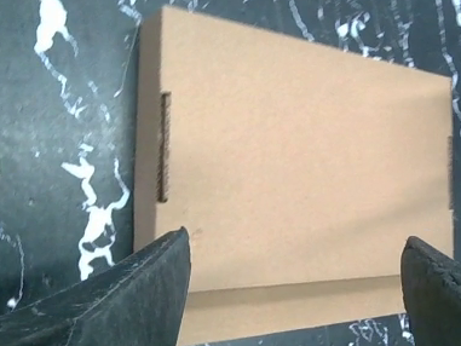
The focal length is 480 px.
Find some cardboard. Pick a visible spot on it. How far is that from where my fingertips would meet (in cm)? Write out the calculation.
Where the fingertips would meet: pixel (292, 246), depth: about 14.9 cm
Cardboard: pixel (298, 155), depth: about 24.9 cm
Ahead = object depth - fingertip depth = 24.9 - 14.9 = 10.0 cm
Right of the fingertips: about 0.2 cm
Down from the fingertips: about -3.5 cm
Straight-line distance = sqrt(ahead^2 + right^2 + down^2) = sqrt(10.0^2 + 0.2^2 + (-3.5)^2) = 10.6 cm
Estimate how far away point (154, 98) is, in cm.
21.6
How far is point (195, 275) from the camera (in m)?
0.215
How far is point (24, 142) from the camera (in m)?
0.208
